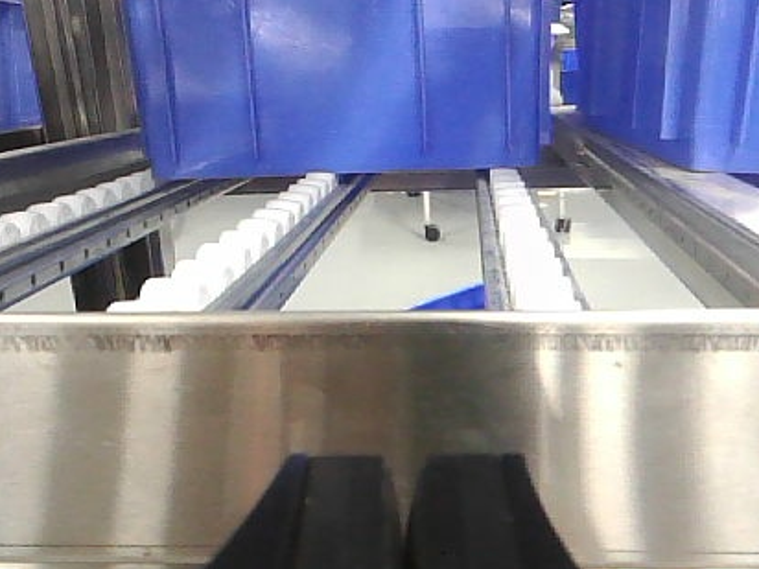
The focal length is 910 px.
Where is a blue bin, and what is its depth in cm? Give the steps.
Position in the image: (384, 56)
Edges: (135, 68), (547, 51)
Size in pixels = √((547 − 135)² + (68 − 51)²) = 412 px
True size ≈ 31.5 cm
Distance from the camera = focal length × true size / size in pixels = 910 × 31.5 / 412 = 69.6 cm
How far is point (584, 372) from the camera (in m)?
0.23
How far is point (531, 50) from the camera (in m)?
0.68
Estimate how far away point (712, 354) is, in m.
0.22
